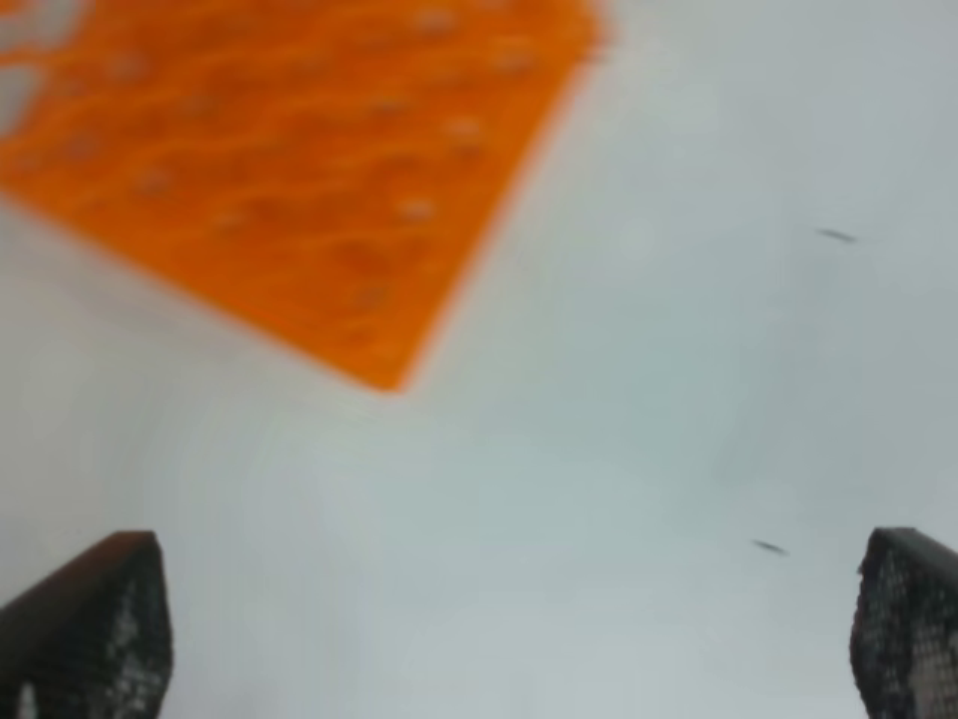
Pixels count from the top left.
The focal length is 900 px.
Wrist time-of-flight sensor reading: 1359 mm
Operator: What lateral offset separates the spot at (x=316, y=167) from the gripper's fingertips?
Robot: Left 6.4 centimeters.
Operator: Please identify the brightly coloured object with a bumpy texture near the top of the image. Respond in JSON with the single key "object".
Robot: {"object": "orange textured sheet or mat"}
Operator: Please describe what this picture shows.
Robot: The picture shows a blurry view of an orange, textured, flat item lying on a pale surface with small dark marks, with the dark tips of a gripper visible at the bottom corners.
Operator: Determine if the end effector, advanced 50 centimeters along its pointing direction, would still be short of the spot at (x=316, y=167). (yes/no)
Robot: No.
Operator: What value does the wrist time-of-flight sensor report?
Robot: The wrist time-of-flight sensor reports 1359 mm.
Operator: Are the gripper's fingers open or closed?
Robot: The gripper's fingers are open.
